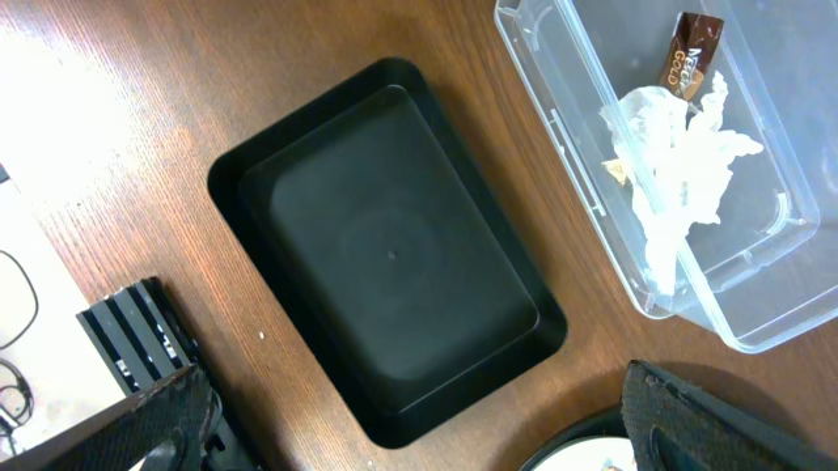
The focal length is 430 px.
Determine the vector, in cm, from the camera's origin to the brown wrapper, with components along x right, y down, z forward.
(23.3, -17.0, 35.4)
